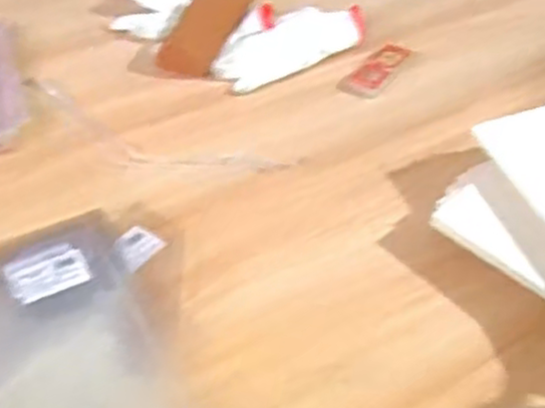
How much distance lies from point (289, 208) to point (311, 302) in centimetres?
11.0

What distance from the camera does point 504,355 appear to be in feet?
1.94

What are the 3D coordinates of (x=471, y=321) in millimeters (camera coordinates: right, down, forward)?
(170, 100, 607)

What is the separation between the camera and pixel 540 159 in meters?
0.67

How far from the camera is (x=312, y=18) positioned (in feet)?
2.88

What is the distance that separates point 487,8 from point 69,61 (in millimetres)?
557

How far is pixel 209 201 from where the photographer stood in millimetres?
709

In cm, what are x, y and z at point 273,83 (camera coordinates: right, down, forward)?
(0.1, -13.8, 83.1)

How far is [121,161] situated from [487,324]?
15.67 inches

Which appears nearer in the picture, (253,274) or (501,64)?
(253,274)

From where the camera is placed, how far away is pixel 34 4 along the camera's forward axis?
967 millimetres

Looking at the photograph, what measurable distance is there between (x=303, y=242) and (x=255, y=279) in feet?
0.20

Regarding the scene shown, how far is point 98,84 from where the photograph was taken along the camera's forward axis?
83.8 centimetres

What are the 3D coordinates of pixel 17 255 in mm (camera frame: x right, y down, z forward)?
(-232, 47, 666)

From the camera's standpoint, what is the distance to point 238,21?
875mm

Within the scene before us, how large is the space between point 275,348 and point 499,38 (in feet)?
1.77

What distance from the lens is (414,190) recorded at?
2.355 ft

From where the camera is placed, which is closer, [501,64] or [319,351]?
[319,351]

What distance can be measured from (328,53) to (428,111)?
0.14m

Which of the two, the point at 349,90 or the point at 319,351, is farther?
the point at 349,90

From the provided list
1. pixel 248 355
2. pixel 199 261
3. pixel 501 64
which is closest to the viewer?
pixel 248 355

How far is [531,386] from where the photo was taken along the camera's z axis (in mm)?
565

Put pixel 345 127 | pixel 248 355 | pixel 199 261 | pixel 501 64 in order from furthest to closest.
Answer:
pixel 501 64 > pixel 345 127 > pixel 199 261 > pixel 248 355
